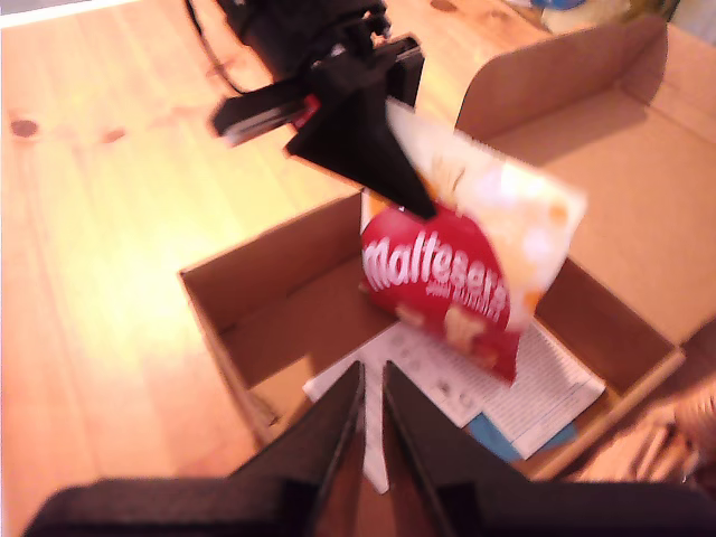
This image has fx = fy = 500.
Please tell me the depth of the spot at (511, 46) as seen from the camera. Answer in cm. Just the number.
58.0
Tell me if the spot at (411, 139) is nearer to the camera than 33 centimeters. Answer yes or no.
yes
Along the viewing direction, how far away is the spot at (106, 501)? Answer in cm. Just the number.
5.4
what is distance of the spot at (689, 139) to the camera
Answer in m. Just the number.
0.403
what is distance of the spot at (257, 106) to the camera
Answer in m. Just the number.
0.221
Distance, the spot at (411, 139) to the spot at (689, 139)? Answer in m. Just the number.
0.276
